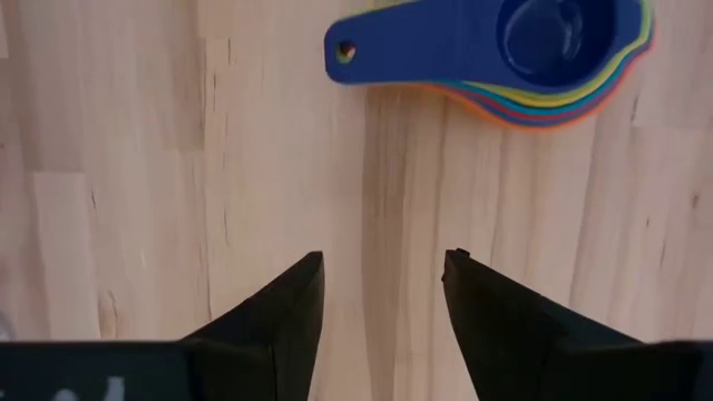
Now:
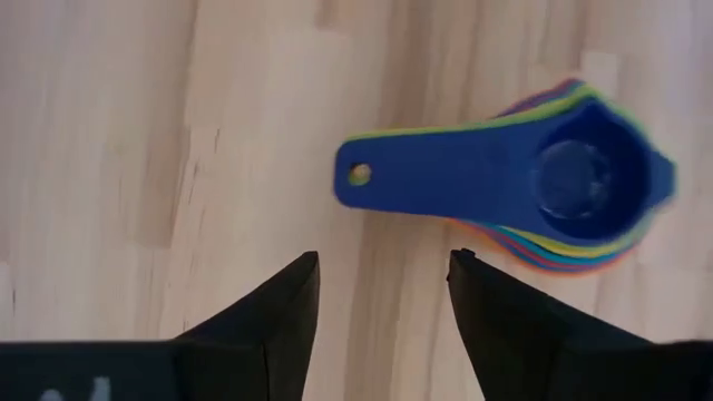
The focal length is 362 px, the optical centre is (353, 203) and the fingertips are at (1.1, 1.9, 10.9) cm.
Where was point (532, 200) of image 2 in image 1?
[499, 56]
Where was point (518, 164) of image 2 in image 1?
[484, 25]
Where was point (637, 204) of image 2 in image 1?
[605, 47]
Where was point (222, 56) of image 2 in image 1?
out of view
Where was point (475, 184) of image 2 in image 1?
[446, 46]
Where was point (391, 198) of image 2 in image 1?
[375, 70]
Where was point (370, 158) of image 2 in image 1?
[354, 37]
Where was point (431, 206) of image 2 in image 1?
[409, 72]
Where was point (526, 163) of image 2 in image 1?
[492, 19]
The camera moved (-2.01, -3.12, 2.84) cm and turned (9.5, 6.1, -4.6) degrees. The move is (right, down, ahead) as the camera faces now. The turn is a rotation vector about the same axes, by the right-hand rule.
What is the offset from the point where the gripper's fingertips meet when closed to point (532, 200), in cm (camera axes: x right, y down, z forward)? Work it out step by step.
Match in image 1: (499, 56)
Lens distortion: small
Corrected for the turn = (499, 56) rotated by (-9.5, -6.1, 4.6) degrees = (458, 135)
Disparity in x = 458 - 532 = -74 px
Pixels from centre = 458 - 353 = 105 px
Depth = (focal length × move right - pixels from centre × move ahead) / disparity = (362 × (-2.01) - 105 × 2.84) / (-74) = (-727.62 - 298.2) / (-74) = -1025.82 / (-74) = 13.9 cm
Right of the camera = (x - centre x) × depth / focal length = (532 - 353) × 13.9 / 362 = 6.9 cm
Down from the camera = (y - centre y) × depth / focal length = (200 - 203) × 13.9 / 362 = -0.1 cm
Offset = (right, down, depth) - fingertips = (6.9, -0.1, 13.9) - (1.1, 1.9, 10.9) = (5.8, -2.0, 3.0) cm
Between the fingers? no
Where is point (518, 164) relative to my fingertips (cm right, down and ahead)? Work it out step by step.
Match in image 1: (484, 25)
Lens distortion: small
Corrected for the turn = (484, 25) rotated by (-9.5, -6.1, 4.6) degrees = (446, 107)
Disparity in x = 446 - 518 = -72 px
Pixels from centre = 446 - 353 = 93 px
Depth = (focal length × move right - pixels from centre × move ahead) / disparity = (362 × (-2.01) - 93 × 2.84) / (-72) = (-727.62 - 264.12) / (-72) = -991.74 / (-72) = 13.8 cm
Right of the camera = (x - centre x) × depth / focal length = (518 - 353) × 13.8 / 362 = 6.3 cm
Down from the camera = (y - centre y) × depth / focal length = (164 - 203) × 13.8 / 362 = -1.5 cm
Offset = (right, down, depth) - fingertips = (6.3, -1.5, 13.8) - (1.1, 1.9, 10.9) = (5.2, -3.4, 2.9) cm
Between the fingers? no
